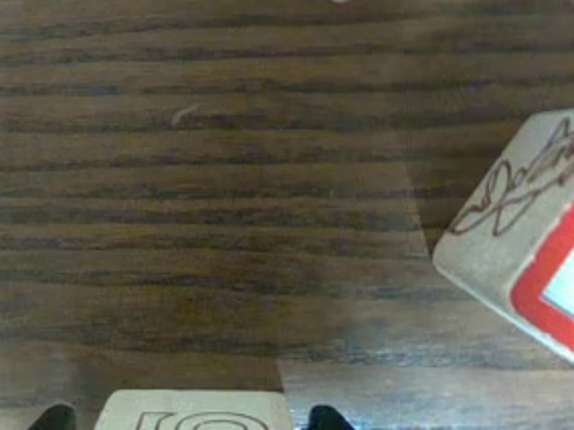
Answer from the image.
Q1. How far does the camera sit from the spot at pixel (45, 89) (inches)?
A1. 4.1 in

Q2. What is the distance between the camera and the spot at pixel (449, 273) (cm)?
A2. 10.8 cm

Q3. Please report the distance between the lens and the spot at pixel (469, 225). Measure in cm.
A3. 10.5 cm

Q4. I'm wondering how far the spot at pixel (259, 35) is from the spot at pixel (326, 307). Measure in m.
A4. 0.046 m

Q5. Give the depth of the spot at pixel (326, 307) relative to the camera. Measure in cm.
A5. 11.2 cm

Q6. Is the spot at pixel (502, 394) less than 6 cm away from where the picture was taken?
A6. No

